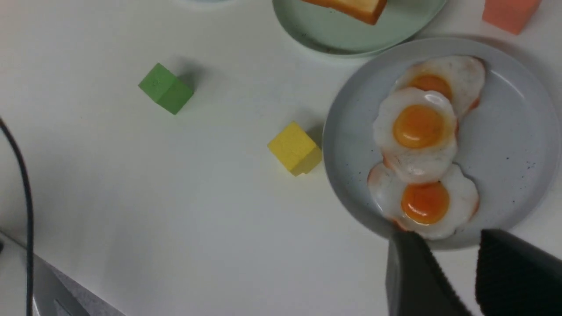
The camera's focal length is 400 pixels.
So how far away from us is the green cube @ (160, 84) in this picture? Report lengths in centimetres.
It's about 42.0 cm away.

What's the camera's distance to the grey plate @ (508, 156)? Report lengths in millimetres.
326 mm or so.

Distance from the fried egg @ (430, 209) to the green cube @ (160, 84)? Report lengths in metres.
roughly 0.293 m

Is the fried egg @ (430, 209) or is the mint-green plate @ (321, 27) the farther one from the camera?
My answer is the mint-green plate.

